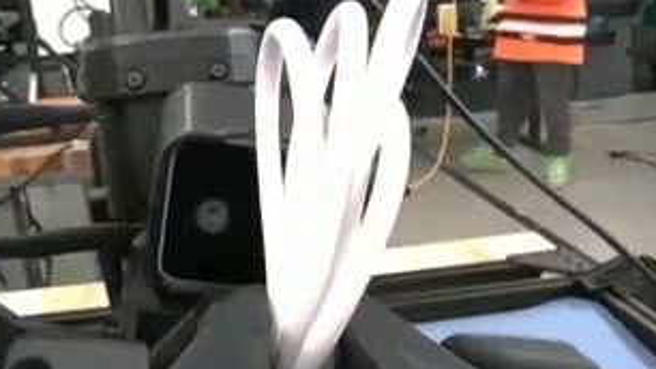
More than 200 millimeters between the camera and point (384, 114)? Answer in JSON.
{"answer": false}
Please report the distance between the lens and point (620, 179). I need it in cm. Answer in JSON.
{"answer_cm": 365.4}
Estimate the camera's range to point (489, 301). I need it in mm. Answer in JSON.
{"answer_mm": 629}
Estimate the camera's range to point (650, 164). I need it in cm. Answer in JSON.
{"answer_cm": 385.4}
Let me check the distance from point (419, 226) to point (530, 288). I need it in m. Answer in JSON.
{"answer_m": 2.616}
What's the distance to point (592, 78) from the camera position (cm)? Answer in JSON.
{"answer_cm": 490.6}
